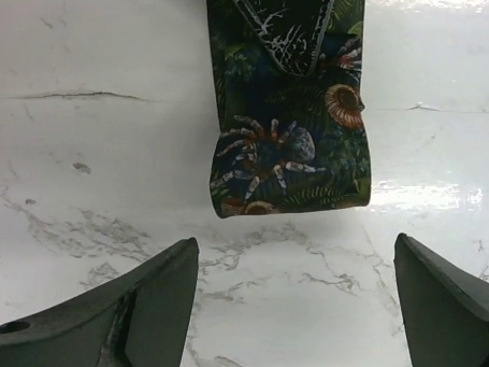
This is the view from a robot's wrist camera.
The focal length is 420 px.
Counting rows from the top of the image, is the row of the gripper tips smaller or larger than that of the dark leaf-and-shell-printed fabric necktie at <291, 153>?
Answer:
larger
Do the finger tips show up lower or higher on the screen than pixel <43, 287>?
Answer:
higher
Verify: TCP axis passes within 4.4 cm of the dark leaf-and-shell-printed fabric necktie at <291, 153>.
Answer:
yes
